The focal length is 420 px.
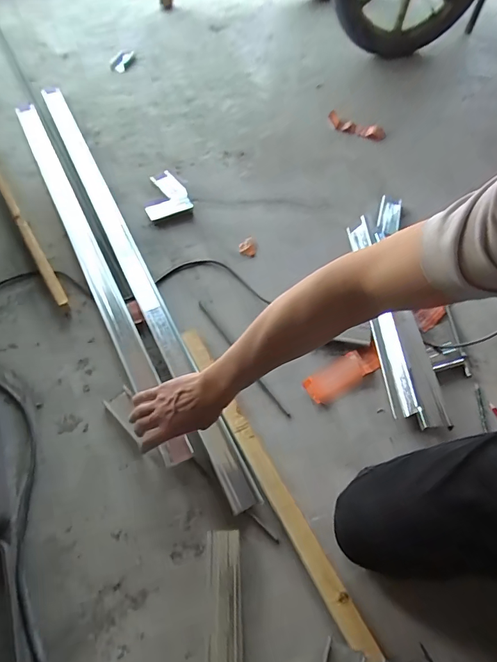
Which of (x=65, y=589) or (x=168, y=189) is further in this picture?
(x=168, y=189)

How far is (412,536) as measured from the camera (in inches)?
20.80

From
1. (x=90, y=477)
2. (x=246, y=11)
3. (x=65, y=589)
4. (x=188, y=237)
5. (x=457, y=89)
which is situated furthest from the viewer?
(x=246, y=11)

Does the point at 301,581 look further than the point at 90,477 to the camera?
No

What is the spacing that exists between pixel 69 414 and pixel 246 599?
416mm

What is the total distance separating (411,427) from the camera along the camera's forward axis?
0.723 metres

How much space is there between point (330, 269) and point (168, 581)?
49.1cm

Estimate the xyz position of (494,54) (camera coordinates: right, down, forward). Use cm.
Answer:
(90.1, -101.6, 160.8)

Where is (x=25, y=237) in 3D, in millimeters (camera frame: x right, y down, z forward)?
(-487, -203, 917)

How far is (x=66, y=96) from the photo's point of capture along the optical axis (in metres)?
1.194

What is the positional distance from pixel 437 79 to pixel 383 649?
5.479 feet

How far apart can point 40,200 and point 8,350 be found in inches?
15.61

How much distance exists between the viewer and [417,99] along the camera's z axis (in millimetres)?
1421

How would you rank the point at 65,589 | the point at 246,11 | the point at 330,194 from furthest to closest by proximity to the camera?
the point at 246,11
the point at 330,194
the point at 65,589

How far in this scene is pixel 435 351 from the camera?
802 millimetres

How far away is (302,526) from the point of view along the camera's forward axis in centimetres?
63.1

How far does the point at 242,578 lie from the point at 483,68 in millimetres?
1837

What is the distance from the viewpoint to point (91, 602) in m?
0.575

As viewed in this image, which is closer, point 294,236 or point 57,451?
point 57,451

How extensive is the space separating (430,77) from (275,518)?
155.2 centimetres

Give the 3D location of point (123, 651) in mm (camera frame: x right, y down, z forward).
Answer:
(-165, 422, 538)

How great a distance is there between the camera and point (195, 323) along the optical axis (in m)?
0.850

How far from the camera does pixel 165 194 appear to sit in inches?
42.25
